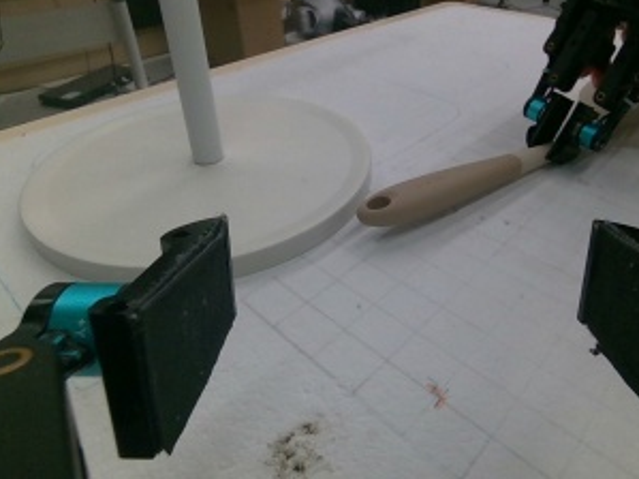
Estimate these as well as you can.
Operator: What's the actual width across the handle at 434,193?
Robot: Looks like 2.1 centimeters.
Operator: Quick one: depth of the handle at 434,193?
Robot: Roughly 25.4 centimeters.
